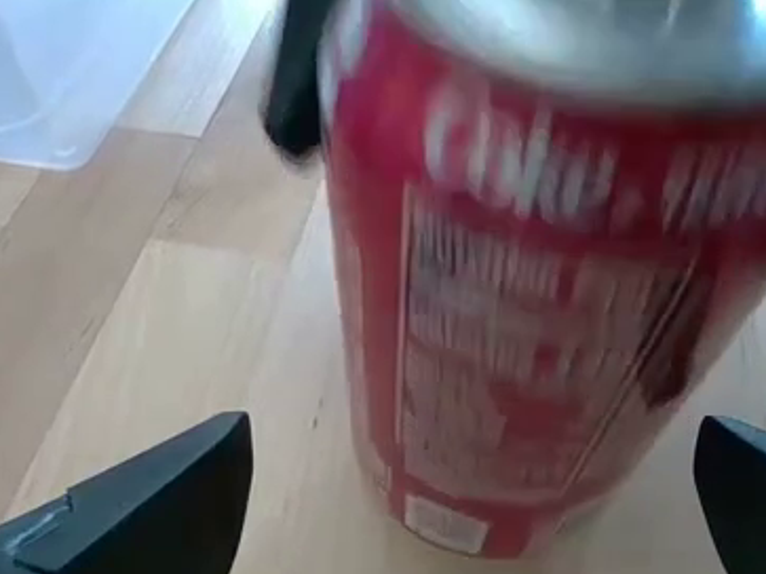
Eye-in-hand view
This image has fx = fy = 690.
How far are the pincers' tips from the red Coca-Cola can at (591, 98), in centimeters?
Around 6 cm.
